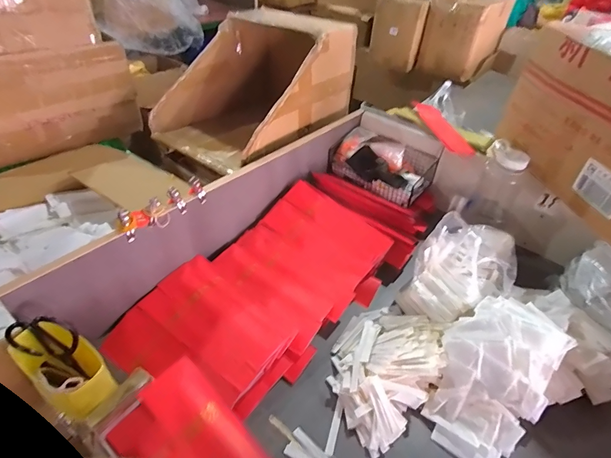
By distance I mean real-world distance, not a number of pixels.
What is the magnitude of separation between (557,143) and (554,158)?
0.037 metres

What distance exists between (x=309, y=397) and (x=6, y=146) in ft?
3.504

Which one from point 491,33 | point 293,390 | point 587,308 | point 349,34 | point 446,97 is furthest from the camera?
point 491,33

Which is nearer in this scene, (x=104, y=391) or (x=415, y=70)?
(x=104, y=391)

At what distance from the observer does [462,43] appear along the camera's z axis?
177.3 cm

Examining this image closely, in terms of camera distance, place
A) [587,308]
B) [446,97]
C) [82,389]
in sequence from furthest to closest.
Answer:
[446,97]
[587,308]
[82,389]

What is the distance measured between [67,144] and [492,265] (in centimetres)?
123.4

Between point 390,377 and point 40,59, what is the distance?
3.846 feet

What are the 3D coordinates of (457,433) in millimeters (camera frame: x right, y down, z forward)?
(247, 331, 587)

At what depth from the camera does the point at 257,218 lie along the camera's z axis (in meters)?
0.905

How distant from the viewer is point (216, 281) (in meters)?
0.744

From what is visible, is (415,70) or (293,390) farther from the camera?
(415,70)

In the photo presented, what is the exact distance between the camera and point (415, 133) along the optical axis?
1016mm

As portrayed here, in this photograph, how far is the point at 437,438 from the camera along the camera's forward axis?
585mm

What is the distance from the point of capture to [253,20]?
3.676ft

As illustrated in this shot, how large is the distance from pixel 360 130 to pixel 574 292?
655 mm

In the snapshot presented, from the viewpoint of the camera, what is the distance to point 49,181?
0.932 meters

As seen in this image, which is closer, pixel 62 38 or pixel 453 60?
pixel 62 38

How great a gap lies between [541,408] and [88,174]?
42.26 inches

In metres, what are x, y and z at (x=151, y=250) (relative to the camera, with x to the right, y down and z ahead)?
(-0.290, 0.041, 0.689)

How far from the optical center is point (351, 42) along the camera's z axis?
3.261 feet

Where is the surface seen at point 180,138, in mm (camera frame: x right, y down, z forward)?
(-365, -265, 1063)

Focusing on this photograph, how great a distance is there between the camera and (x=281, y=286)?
75.2 centimetres
